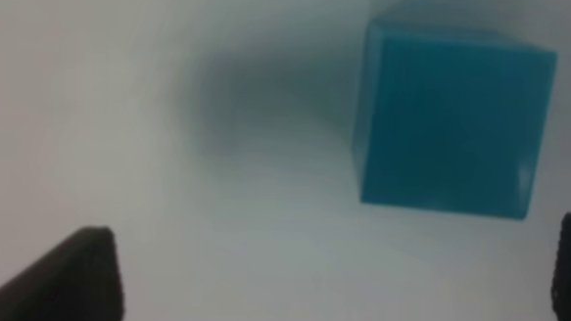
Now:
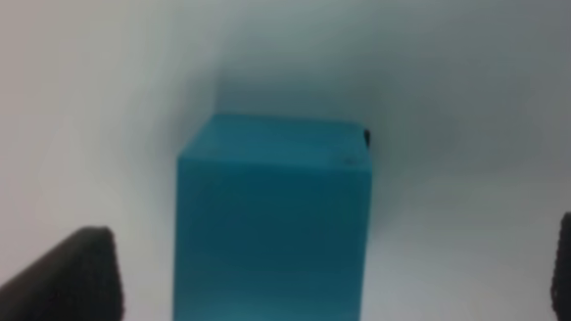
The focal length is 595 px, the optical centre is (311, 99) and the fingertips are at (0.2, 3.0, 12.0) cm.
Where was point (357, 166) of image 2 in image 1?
[541, 50]
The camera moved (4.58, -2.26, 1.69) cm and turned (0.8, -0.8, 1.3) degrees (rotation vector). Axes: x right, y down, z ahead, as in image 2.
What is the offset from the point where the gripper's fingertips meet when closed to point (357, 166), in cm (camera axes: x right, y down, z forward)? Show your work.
Same point in image 1: (541, 50)
Lens distortion: small
Corrected for the turn = (541, 50) rotated by (-0.8, 0.8, -1.3) degrees = (549, 53)
Disparity in x = 549 - 357 = 192 px
Pixels from centre = 549 - 311 = 238 px
Depth = (focal length * move right - pixels from centre * move ahead) / disparity = (595 * 4.58 - 238 * 1.69) / 192 = (2725.1 - 402.22) / 192 = 2322.88 / 192 = 12.1 cm
Right of the camera = (x - centre x) * depth / focal length = (357 - 311) * 12.1 / 595 = 0.9 cm
Down from the camera = (y - centre y) * depth / focal length = (166 - 99) * 12.1 / 595 = 1.4 cm
From the fingertips = (right, down, depth) - fingertips = (0.9, 1.4, 12.1) - (0.2, 3.0, 12.0) = (0.7, -1.6, 0.1) cm
If I closed now, would that point be between the fingertips? maybe
